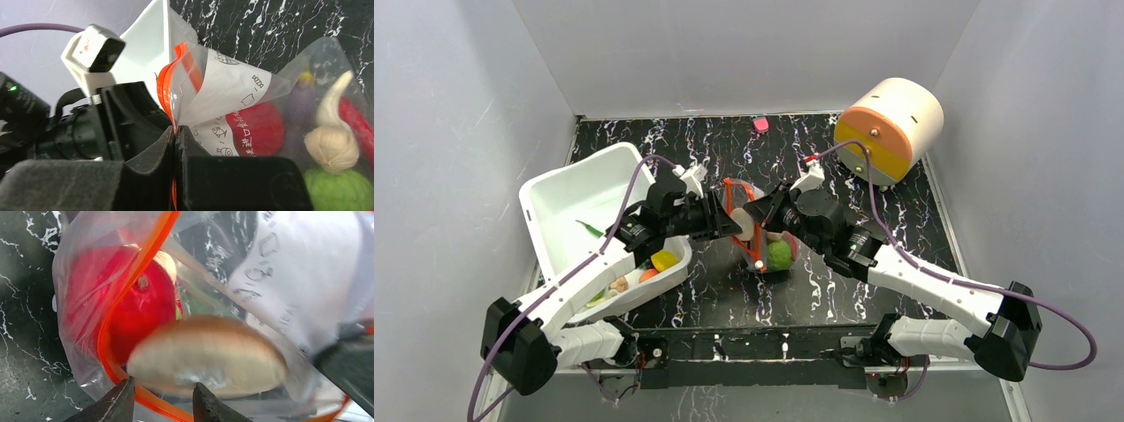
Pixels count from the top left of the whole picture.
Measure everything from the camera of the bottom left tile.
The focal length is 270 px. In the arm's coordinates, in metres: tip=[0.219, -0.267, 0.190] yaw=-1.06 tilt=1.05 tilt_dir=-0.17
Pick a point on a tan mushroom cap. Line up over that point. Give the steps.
Tan mushroom cap: pixel (208, 364)
Spot straight below the gripper: (161, 387)
Offset right in the picture: about 0.007 m
Offset up in the picture: about 0.015 m
Picture right, in the arm's axes = (cos(yaw), sin(yaw)) = (cos(-1.06), sin(-1.06)) = (0.489, -0.872)
Picture up, in the arm's axes = (-sin(yaw), cos(yaw)) = (0.872, 0.489)
Move = offset right * picture right + offset up * picture up = 0.007 * (0.489, -0.872) + 0.015 * (0.872, 0.489) = (0.017, 0.001) m
New position = tip + move = (0.219, -0.267) + (0.017, 0.001) = (0.236, -0.266) m
Length of the move = sqrt(0.017^2 + 0.001^2) = 0.017 m
Already lined up (within 0.02 m)? 0.017 < 0.02, so yes
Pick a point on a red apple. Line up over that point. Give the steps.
Red apple: pixel (146, 311)
Spot straight below the gripper: (161, 387)
Offset right in the picture: about -0.002 m
Offset up in the picture: about 0.042 m
Picture right, in the arm's axes = (cos(yaw), sin(yaw)) = (cos(-1.06), sin(-1.06)) = (0.489, -0.872)
Picture up, in the arm's axes = (-sin(yaw), cos(yaw)) = (0.872, 0.489)
Move = offset right * picture right + offset up * picture up = -0.002 * (0.489, -0.872) + 0.042 * (0.872, 0.489) = (0.036, 0.022) m
New position = tip + move = (0.219, -0.267) + (0.036, 0.022) = (0.255, -0.245) m
Length of the move = sqrt(0.036^2 + 0.022^2) = 0.042 m
Already lined up (within 0.02 m)? 0.042 >= 0.02, so no
